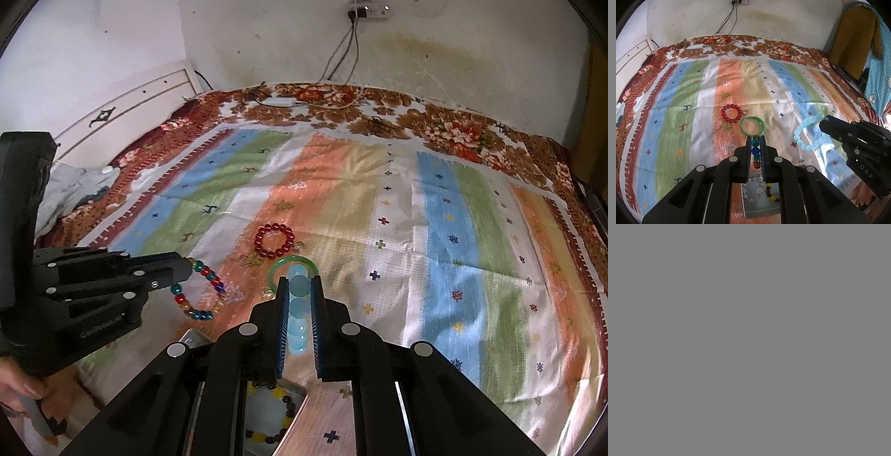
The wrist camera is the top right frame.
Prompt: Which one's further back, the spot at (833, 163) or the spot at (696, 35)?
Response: The spot at (696, 35) is deeper.

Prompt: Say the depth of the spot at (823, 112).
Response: 0.427 m from the camera.

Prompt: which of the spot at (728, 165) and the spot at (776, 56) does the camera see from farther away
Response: The spot at (776, 56) is farther.

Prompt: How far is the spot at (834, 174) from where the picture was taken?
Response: Roughly 0.230 m.

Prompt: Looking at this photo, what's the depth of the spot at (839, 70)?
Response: About 0.841 m from the camera.

